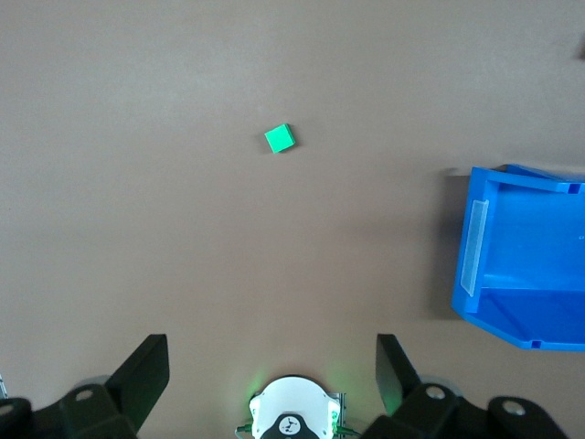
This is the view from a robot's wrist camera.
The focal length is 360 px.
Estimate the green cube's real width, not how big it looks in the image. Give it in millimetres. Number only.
39

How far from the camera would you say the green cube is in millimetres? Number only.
555

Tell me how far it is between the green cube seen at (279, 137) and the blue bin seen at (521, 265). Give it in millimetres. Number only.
475

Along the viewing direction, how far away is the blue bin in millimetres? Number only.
616

